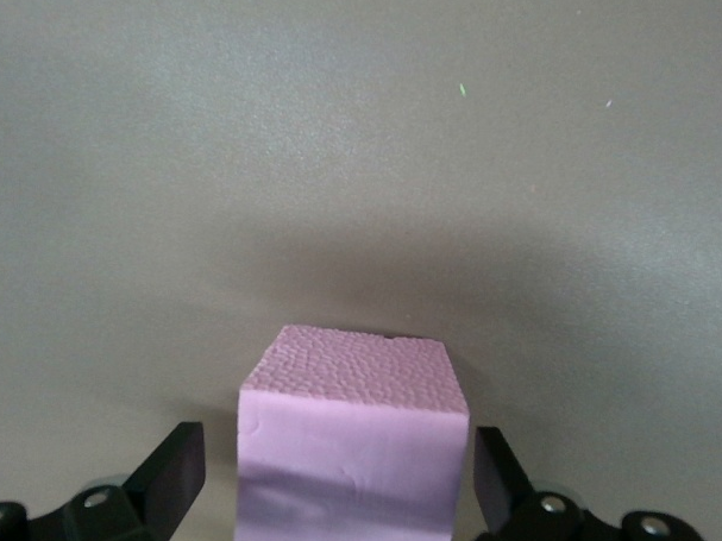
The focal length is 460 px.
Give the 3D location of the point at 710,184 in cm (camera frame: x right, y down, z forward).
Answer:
(12.6, -3.1, 16.2)

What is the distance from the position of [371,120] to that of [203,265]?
0.082 m

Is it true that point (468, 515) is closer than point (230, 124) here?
No

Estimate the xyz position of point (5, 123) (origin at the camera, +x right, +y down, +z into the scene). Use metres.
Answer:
(-0.129, -0.054, 0.169)

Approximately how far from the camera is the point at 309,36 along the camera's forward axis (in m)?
0.160

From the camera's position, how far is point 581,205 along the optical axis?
0.165 metres

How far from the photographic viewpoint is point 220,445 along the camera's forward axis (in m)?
0.185

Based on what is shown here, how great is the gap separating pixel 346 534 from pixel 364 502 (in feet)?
0.036

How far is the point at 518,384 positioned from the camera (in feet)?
0.580

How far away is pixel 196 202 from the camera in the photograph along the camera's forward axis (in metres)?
0.171

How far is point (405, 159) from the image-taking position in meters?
0.166

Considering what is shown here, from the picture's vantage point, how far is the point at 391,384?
135mm

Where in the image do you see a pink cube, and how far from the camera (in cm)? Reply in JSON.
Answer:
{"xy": [355, 451], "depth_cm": 12.2}

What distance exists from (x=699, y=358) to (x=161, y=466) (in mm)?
191

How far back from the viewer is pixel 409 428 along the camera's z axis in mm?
120
